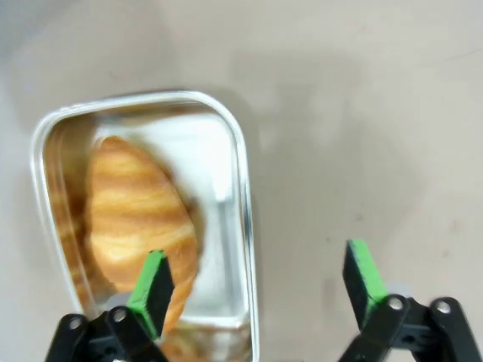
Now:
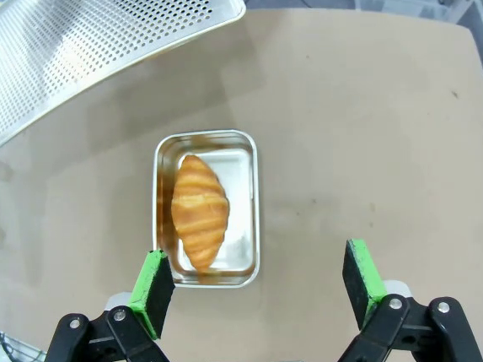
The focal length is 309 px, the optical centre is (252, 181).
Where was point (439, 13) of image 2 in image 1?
out of view
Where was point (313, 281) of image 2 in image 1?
[344, 334]
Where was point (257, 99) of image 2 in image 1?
[247, 5]
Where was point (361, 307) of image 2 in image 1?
on the gripper
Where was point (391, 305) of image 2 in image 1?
on the gripper
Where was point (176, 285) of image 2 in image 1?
hidden
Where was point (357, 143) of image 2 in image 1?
[447, 108]
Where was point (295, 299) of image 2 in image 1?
[313, 356]
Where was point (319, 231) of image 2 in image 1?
hidden
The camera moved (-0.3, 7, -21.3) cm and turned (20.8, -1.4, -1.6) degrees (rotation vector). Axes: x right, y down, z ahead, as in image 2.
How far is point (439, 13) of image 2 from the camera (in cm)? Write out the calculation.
In image 1: out of view, so can't triangulate
Depth ≈ 125.7 cm
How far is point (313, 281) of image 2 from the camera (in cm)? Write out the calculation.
In image 1: (344, 334)
Lens distortion: too large to triangulate
Depth ≈ 37.5 cm
